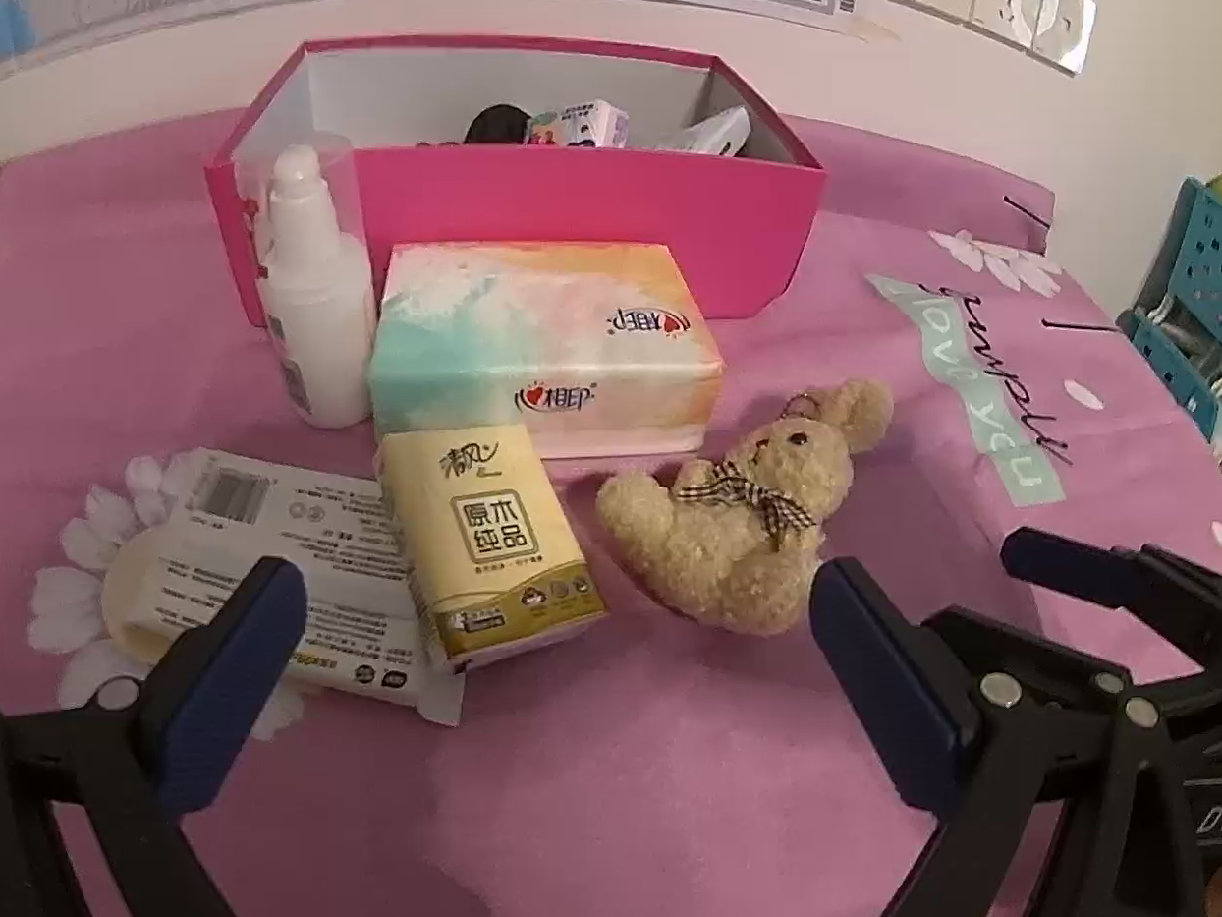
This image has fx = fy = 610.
**need distance the pink box at <735, 221> to the pastel tissue box at <582, 341>
Answer in a sentence.**
The direct distance between the pink box at <735, 221> and the pastel tissue box at <582, 341> works out to 11.3 cm.

**More than 6 cm wide: is that true of the pastel tissue box at <582, 341>?**
yes

**Distance from camera: which is greater, the pastel tissue box at <582, 341> or the yellow tissue pack at <500, 576>? Answer in a sentence.**
Of the pastel tissue box at <582, 341> and the yellow tissue pack at <500, 576>, the camera is farther from the pastel tissue box.

**Estimate how far from the lens the plush bunny is. Answer in a sentence.**
In this image, the depth of the plush bunny is roughly 17.5 cm.

**Between the yellow tissue pack at <500, 576> and the plush bunny at <724, 545>, what's the distance? Answer in a sentence.**
From the yellow tissue pack at <500, 576> to the plush bunny at <724, 545> it is 6.8 cm.

